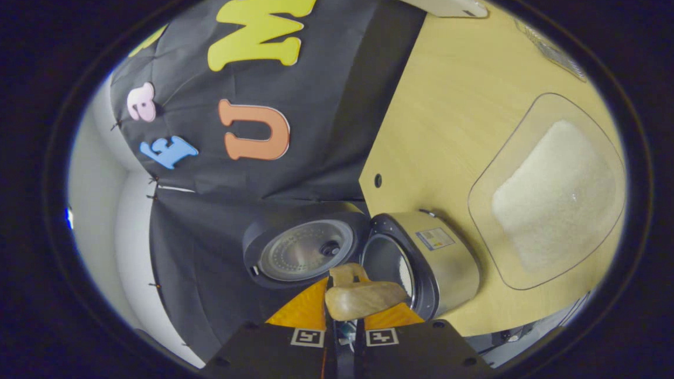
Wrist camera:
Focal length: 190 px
Report the depth value at the spot at pixel x=330, y=234.
1. 37.4 cm
2. 19.1 cm

1. 37.4 cm

What's the distance from my viewpoint to the spot at pixel x=176, y=230?
1. 40.8 cm
2. 63.9 cm

2. 63.9 cm

Range to the spot at pixel x=358, y=216?
1. 21.4 cm
2. 35.8 cm

2. 35.8 cm

